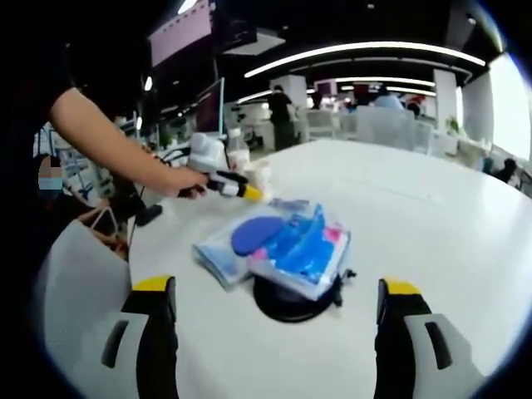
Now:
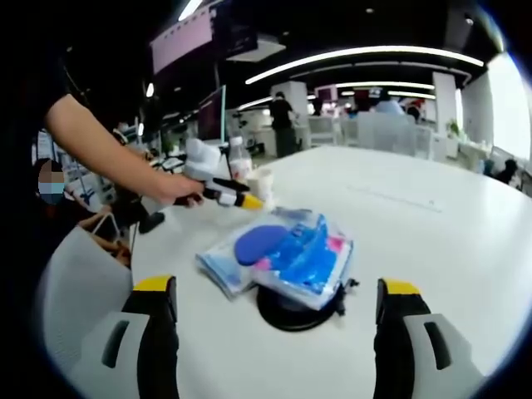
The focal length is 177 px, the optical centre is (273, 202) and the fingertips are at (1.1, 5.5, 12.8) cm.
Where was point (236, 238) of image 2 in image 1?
[233, 229]
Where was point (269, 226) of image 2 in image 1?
[266, 217]
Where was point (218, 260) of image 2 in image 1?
[215, 251]
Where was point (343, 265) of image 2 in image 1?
[340, 255]
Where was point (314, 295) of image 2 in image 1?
[311, 285]
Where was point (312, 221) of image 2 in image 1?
[310, 211]
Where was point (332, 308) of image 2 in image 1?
[329, 299]
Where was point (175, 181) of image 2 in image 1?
[180, 173]
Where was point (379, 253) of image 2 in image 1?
[376, 244]
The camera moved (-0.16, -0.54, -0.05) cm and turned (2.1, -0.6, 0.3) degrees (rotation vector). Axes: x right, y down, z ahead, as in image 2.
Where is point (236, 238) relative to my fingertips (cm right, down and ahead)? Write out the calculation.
Match in image 1: (233, 229)
Lens distortion: small
Corrected for the turn = (233, 229) rotated by (-2.1, 0.6, -0.3) degrees = (235, 236)
Disparity in y = 236 − 238 = -2 px, too small to triangulate
Estimated depth ≈ 32.7 cm
Right of the camera ≈ -7.1 cm
Down from the camera ≈ 7.0 cm
From the fingertips = (right, down, depth) − fingertips = (-7.1, 7.0, 32.7) − (1.1, 5.5, 12.8) = (-8.2, 1.5, 19.9) cm
Would closing now pinch that exact spot? no
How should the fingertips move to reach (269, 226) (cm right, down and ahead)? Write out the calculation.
Match in image 1: (266, 217)
Lens distortion: small
Corrected for the turn = (266, 217) rotated by (-2.1, 0.6, -0.3) degrees = (268, 224)
Disparity in y = 224 − 226 = -2 px, too small to triangulate
Estimated depth ≈ 34.7 cm
Right of the camera = (x − centre x) × depth / focal length = (269 − 273) × 34.7 / 177 = -0.8 cm
Down from the camera = (y − centre y) × depth / focal length = (226 − 202) × 34.7 / 177 = 4.7 cm
From the fingertips = (right, down, depth) − fingertips = (-0.8, 4.7, 34.7) − (1.1, 5.5, 12.8) = (-1.9, -0.8, 21.9) cm
Would closing now pinch that exact spot? no
